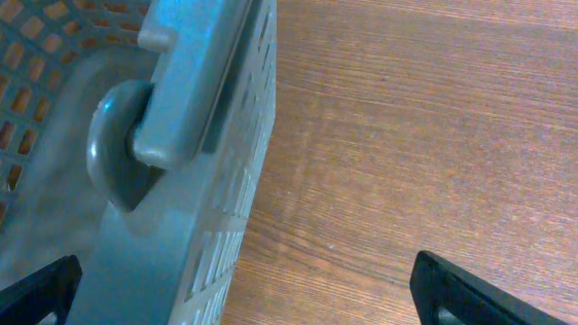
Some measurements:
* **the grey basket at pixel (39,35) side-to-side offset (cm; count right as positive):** -20
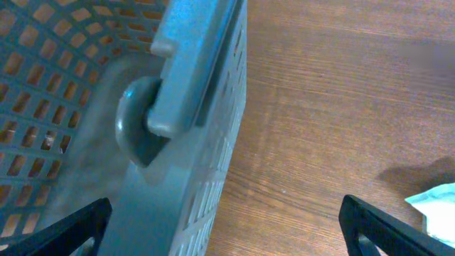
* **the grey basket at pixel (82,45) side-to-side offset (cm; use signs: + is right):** -20
